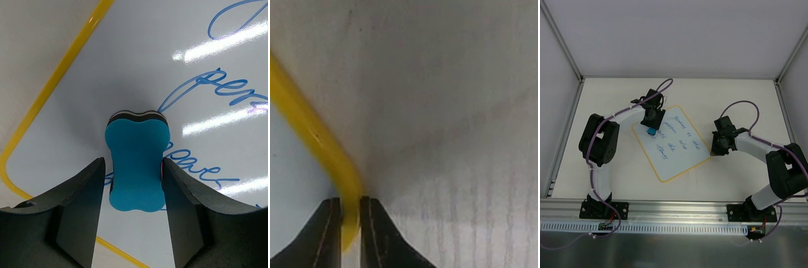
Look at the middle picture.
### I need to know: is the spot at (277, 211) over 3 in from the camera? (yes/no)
yes

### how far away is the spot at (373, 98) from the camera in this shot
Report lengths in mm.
I'd estimate 133 mm.

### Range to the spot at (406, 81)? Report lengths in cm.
13.0 cm from the camera.

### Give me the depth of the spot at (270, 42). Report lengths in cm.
Maybe 13.0 cm.

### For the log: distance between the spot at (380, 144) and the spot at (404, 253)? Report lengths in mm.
Close to 43 mm.

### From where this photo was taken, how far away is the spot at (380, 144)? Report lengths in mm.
It's roughly 139 mm from the lens.

